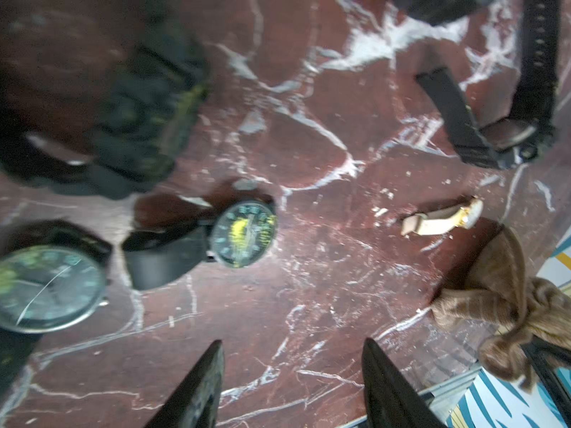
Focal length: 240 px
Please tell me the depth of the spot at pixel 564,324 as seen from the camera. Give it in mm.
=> Around 194 millimetres.
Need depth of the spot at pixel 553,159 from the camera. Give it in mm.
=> Around 289 millimetres.
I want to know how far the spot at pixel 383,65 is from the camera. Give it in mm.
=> Around 144 millimetres.
